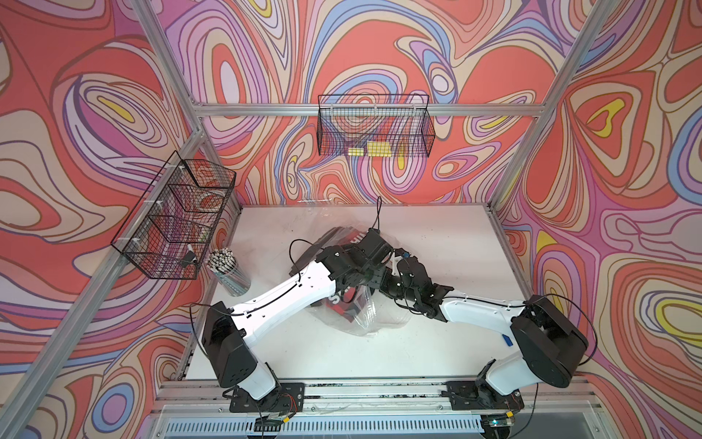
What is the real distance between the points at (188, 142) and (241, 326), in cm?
75.2
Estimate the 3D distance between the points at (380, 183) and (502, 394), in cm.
85.0
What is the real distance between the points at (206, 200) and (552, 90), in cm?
118.7
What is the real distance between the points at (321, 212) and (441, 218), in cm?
54.9
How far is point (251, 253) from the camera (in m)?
1.071
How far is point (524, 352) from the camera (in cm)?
46.3
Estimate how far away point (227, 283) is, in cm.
88.1
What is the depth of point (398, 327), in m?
0.869
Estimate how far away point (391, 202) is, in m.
1.262
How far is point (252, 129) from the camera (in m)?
0.989
